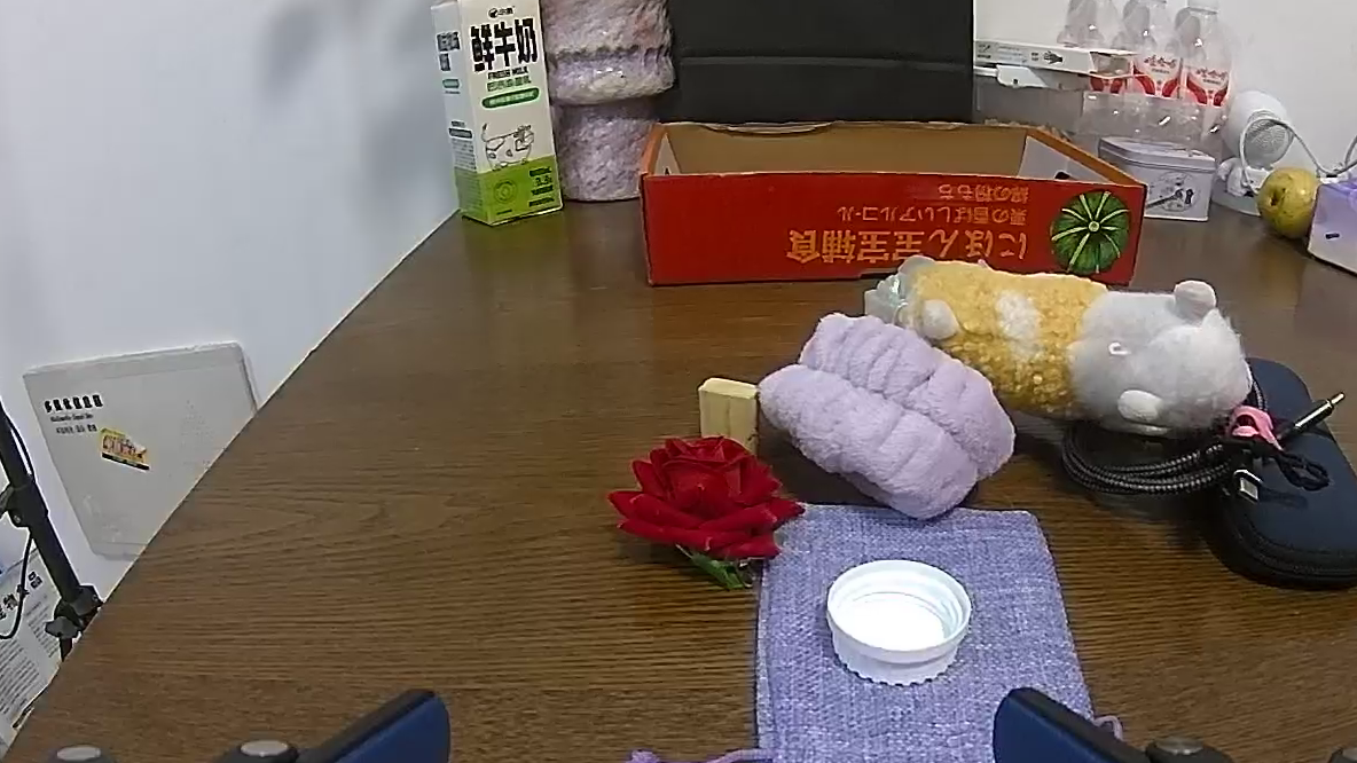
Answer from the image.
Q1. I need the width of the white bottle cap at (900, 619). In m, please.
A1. 0.042 m

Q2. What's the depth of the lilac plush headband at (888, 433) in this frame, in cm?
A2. 27.9 cm

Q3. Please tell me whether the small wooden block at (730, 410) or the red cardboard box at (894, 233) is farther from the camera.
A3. the red cardboard box

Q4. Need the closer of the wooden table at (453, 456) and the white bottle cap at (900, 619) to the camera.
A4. the white bottle cap

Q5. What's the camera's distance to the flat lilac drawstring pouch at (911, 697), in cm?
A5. 22.9 cm

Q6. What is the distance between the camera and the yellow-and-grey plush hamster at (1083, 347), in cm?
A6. 28.9 cm

